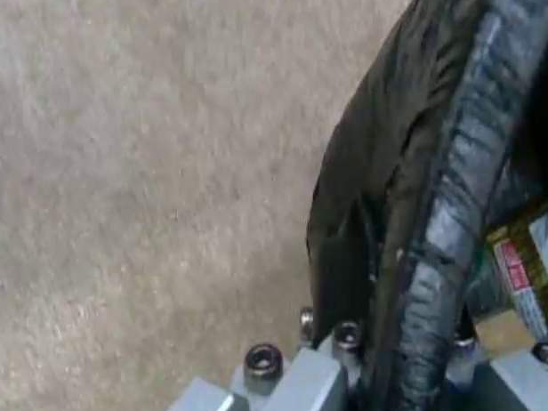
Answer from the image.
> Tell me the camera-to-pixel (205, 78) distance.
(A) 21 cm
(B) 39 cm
(B) 39 cm
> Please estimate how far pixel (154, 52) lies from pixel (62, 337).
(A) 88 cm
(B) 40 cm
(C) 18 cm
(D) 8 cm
(C) 18 cm
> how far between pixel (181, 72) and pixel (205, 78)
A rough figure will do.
2 cm.
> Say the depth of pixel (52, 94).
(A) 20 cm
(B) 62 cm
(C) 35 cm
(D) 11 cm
(C) 35 cm
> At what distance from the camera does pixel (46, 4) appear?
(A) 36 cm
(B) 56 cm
(A) 36 cm
